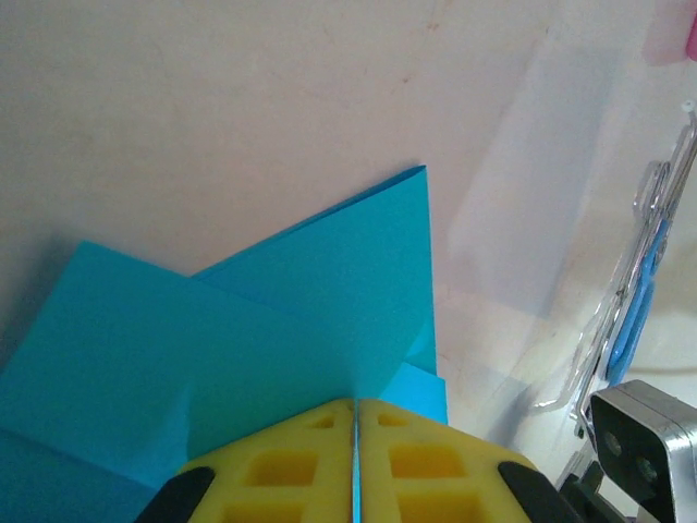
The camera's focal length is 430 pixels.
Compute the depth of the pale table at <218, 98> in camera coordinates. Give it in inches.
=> 2in
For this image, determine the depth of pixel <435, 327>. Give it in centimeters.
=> 12cm
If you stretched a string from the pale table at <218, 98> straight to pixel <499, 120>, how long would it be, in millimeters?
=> 82mm
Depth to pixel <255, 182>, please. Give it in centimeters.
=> 6cm
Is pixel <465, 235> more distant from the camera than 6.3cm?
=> yes
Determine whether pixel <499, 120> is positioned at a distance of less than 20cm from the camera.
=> yes
